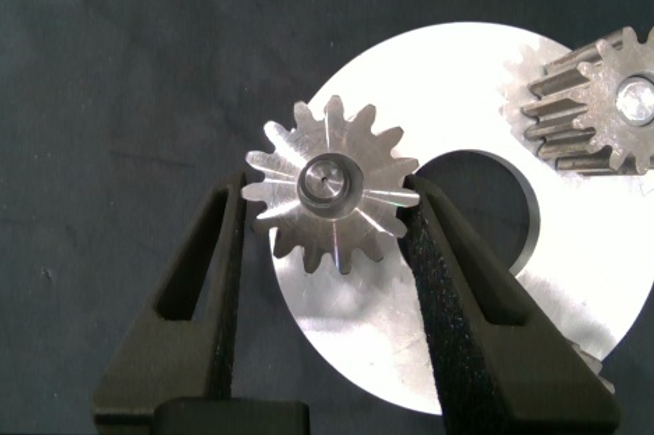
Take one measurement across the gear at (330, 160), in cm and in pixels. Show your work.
Physical size ≈ 3.7 cm
Opposite edges: (330, 98), (330, 254)
Size in pixels = 254 - 98 = 156 px
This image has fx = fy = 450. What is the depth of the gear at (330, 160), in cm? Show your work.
Distance from the camera = focal length · physical size / size in pixels = 450 · 3.7 / 156 = 10.7 cm
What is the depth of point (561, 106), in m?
0.138
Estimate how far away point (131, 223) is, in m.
0.165
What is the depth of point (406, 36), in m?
0.156
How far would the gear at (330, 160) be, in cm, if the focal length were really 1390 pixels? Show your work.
Distance from the camera = focal length · physical size / size in pixels = 1390 · 3.7 / 156 = 33.0 cm
